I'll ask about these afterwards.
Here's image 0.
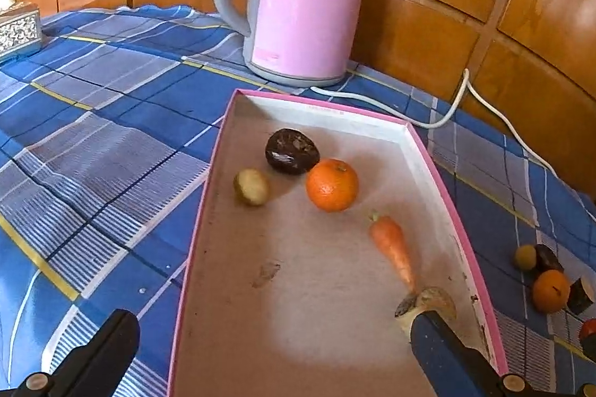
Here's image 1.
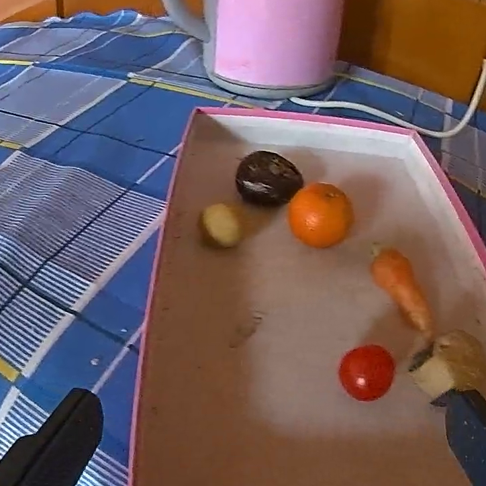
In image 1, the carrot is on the right.
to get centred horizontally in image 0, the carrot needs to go left.
